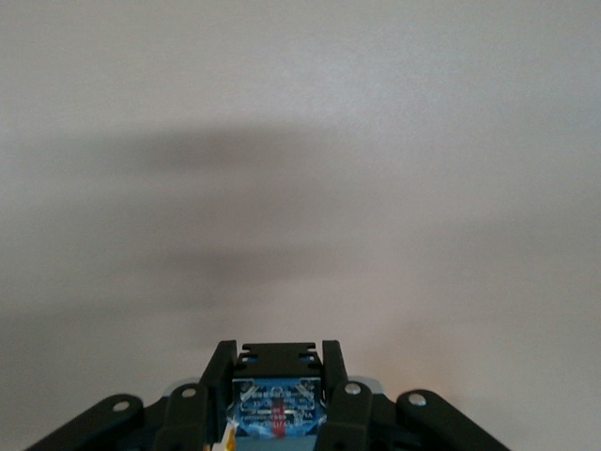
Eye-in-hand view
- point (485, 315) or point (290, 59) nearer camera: Point (290, 59)
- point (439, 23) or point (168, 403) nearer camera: Point (168, 403)
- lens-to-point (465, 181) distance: 12 inches
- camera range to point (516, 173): 12 inches
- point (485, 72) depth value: 11 inches
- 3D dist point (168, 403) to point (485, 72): 12 inches
